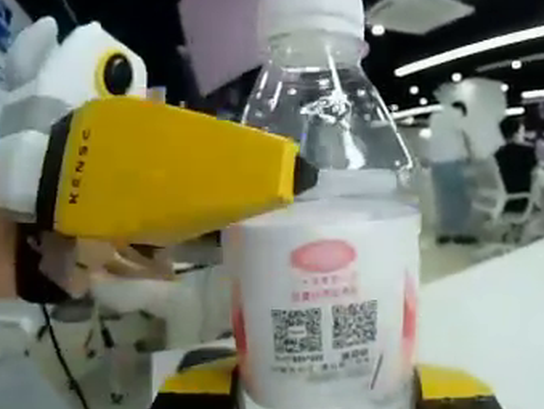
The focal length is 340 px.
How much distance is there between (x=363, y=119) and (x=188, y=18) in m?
1.037

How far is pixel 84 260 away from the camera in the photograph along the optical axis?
142mm

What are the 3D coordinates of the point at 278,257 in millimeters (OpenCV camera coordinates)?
(1, 11, 73)

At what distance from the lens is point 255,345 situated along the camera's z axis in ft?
0.263

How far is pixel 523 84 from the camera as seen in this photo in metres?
4.032

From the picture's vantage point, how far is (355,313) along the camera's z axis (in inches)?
2.87

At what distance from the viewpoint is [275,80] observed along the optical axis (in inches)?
3.50

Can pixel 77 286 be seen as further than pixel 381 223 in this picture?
Yes

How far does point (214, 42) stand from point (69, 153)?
2.910ft

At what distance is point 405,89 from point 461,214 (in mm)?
2572

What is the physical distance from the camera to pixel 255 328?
0.079 m

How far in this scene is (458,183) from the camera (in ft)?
10.552

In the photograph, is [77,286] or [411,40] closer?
[77,286]

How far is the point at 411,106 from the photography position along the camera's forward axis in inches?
191.18

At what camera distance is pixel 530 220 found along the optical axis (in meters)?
2.505

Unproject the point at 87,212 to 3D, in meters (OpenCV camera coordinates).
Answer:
(-0.032, 0.001, 0.052)

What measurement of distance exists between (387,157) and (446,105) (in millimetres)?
3914

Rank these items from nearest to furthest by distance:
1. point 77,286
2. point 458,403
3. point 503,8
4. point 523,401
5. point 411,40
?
point 458,403 < point 77,286 < point 523,401 < point 503,8 < point 411,40

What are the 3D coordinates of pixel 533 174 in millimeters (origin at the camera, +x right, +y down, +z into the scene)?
(2182, -285, 2254)

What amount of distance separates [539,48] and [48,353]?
6612 mm

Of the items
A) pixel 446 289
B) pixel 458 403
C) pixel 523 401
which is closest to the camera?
pixel 458 403

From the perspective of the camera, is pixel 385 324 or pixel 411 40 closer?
pixel 385 324

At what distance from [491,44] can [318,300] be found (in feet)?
15.659
